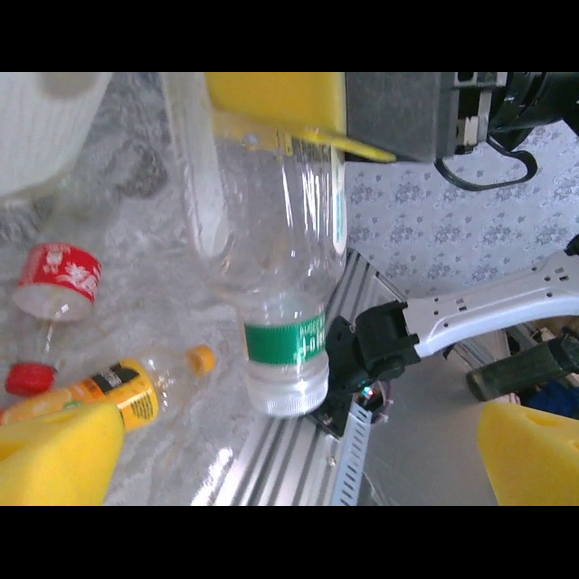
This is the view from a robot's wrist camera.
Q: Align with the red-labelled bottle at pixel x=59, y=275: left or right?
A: left
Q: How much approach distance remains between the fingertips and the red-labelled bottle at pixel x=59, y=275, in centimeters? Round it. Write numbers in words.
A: twenty-one centimetres
